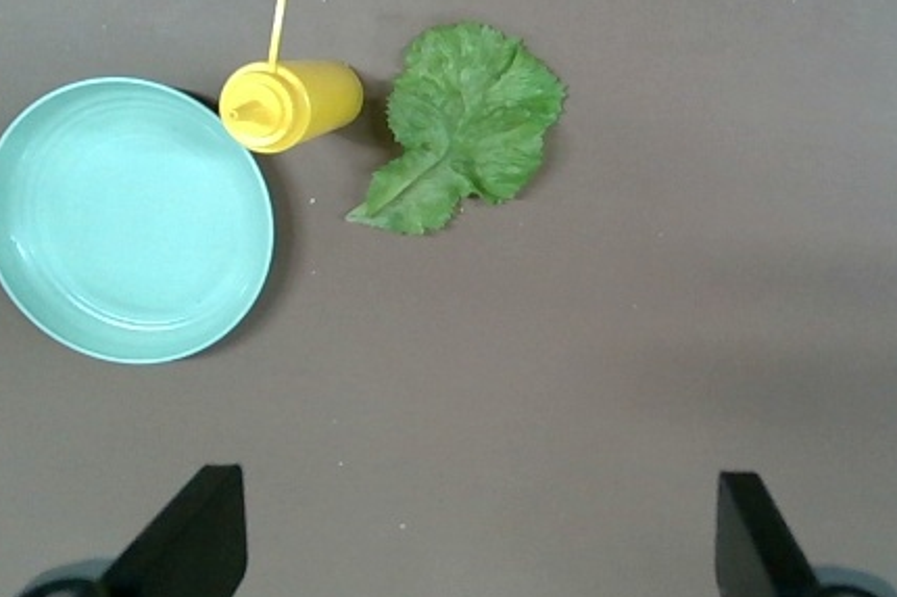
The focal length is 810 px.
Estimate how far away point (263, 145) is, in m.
0.41
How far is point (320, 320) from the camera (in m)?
0.58
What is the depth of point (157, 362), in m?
0.55
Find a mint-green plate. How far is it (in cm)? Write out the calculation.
Pixel: (126, 211)
Endpoints: (127, 78), (127, 362)
Size in pixels = 362 - 78 = 284 px
Real size: about 19.5 cm
Distance from the camera = focal length * real size / size in pixels = 810 * 19.5 / 284 = 55.6 cm
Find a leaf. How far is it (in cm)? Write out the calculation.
Pixel: (474, 103)
Endpoints: (431, 230), (501, 31)
Size in pixels = sqrt((501 - 431)^2 + (230 - 31)^2) = 211 px
Real size: about 14.4 cm
Distance from the camera = focal length * real size / size in pixels = 810 * 14.4 / 211 = 55.3 cm
